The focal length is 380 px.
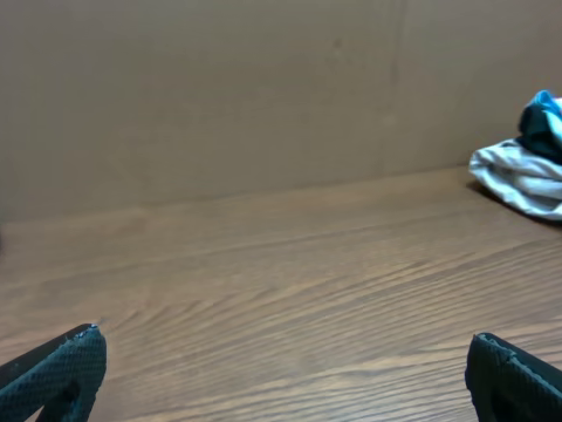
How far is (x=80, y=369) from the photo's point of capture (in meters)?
0.086

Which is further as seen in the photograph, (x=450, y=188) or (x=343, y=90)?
(x=450, y=188)

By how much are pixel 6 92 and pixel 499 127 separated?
2.585 ft

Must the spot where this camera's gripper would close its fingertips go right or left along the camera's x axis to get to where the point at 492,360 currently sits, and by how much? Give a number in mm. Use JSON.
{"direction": "right", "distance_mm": 46}

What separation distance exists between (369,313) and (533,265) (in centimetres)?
22.3

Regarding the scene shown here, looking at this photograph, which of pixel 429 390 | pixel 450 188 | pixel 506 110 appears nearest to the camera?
pixel 429 390

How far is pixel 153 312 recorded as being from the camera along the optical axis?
0.395 m

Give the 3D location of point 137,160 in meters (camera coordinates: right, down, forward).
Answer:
(-0.214, -0.076, 0.571)

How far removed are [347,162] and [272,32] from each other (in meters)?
0.247

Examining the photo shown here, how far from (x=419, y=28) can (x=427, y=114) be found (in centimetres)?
14.3

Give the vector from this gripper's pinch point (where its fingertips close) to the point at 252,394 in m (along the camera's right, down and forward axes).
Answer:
(-0.024, 0.115, 0.213)

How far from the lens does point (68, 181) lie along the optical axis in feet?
1.852

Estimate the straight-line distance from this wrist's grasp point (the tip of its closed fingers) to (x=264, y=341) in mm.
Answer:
276

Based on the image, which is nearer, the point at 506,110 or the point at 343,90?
the point at 343,90

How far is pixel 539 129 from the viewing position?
0.528 metres

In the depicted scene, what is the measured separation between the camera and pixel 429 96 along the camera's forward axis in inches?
24.91

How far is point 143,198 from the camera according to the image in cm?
60.7

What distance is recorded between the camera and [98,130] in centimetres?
53.7

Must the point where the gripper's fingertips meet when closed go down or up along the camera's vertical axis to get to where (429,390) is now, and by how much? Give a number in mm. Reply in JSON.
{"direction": "down", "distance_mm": 112}

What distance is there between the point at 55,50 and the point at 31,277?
0.278 m

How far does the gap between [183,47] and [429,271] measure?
42.3 centimetres

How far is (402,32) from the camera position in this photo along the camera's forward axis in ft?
1.854

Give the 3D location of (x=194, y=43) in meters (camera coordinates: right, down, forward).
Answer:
(-0.114, -0.222, 0.507)

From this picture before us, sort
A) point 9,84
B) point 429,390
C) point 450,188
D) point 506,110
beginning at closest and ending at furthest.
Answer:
point 429,390 → point 9,84 → point 450,188 → point 506,110

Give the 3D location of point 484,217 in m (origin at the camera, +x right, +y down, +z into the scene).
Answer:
(0.297, 0.009, 0.546)

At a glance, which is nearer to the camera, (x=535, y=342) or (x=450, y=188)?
(x=535, y=342)

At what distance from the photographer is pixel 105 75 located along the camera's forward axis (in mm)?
502
